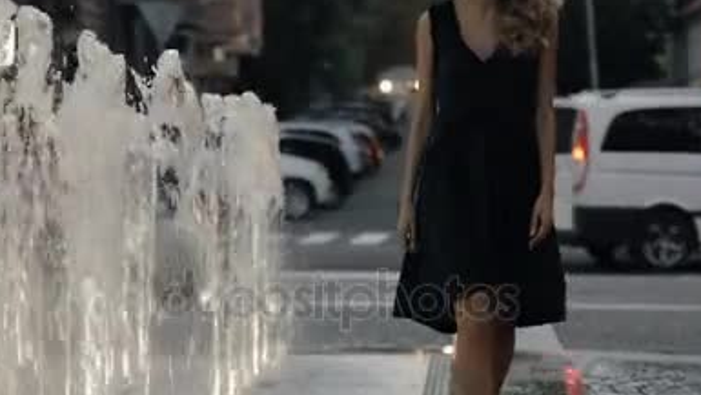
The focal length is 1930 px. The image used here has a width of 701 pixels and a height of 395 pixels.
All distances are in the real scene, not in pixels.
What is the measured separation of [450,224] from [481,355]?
468mm

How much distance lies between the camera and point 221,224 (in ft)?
50.8

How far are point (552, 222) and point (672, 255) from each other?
13.9 meters

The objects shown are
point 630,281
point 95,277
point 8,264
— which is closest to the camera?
point 95,277

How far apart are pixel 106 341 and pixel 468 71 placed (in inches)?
186

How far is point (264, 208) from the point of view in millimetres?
14817

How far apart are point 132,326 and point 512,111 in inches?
245

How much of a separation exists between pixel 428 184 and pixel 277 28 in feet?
222

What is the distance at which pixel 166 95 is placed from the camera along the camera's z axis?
12950mm

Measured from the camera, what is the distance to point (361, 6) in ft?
256

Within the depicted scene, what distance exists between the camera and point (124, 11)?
43.4 metres

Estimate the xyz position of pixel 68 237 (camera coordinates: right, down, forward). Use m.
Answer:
(-1.67, 0.24, 11.44)

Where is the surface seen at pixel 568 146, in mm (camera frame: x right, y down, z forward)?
(2291, -535, 20293)

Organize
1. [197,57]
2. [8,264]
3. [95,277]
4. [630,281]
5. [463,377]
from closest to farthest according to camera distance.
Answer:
[463,377] < [95,277] < [8,264] < [630,281] < [197,57]

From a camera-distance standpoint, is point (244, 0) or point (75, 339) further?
point (244, 0)

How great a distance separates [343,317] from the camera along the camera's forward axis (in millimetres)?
14381

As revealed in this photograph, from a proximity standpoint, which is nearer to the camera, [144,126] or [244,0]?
[144,126]

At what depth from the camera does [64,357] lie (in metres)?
11.2

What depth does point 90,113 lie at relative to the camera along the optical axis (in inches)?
385

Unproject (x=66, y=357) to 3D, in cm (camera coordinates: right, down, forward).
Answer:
(-164, 92, 1114)

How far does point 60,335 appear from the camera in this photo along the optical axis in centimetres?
1230

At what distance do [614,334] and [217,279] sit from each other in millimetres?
3051

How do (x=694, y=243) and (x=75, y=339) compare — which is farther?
(x=694, y=243)
